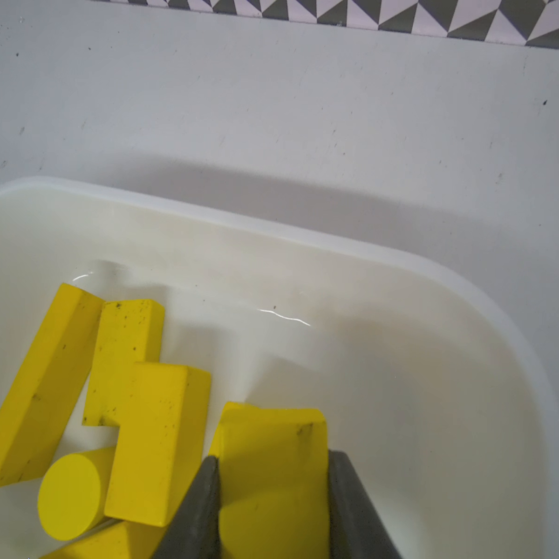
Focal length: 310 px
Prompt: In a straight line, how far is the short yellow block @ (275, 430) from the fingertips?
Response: 2.0 cm

